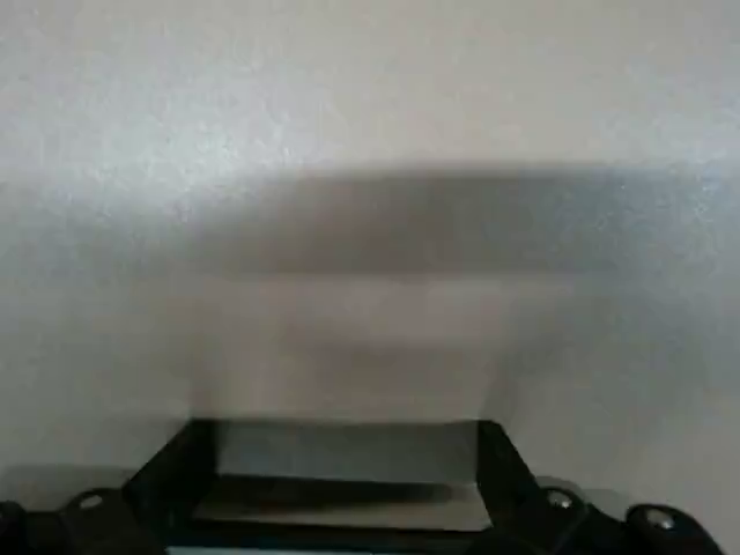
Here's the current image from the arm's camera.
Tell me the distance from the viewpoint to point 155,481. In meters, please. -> It's 0.107 meters away.
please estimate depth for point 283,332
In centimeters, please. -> 13.7 centimeters, roughly.
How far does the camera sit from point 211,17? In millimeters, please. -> Roughly 120 millimeters.
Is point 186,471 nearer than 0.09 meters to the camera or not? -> Nope.
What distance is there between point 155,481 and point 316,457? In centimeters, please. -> approx 5.1 centimeters
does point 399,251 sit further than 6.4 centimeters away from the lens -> Yep.
